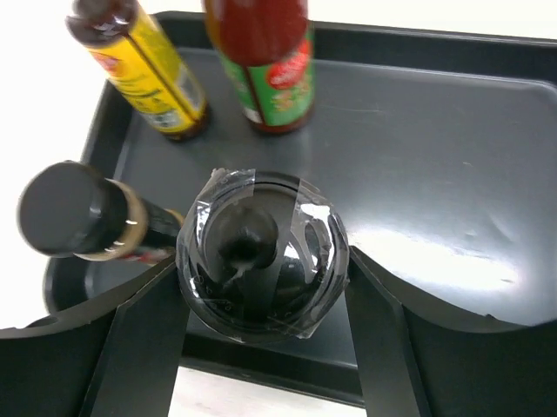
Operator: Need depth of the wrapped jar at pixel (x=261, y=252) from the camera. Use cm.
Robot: 11.6 centimetres
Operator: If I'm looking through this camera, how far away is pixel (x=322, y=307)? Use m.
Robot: 0.119 metres
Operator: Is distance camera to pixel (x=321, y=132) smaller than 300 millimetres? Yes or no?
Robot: Yes
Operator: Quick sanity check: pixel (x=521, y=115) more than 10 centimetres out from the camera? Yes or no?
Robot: Yes
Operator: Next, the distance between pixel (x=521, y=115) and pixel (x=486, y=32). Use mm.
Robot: 69 millimetres
